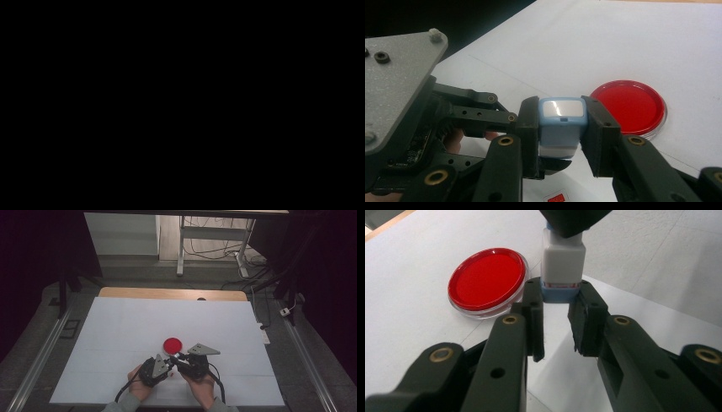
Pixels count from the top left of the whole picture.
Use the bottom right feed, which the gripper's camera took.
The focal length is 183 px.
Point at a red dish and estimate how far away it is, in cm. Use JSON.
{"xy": [487, 281], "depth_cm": 17.0}
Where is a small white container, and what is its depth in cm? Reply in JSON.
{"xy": [563, 258], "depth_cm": 6.9}
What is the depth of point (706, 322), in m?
0.123
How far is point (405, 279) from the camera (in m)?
0.220
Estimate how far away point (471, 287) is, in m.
0.170
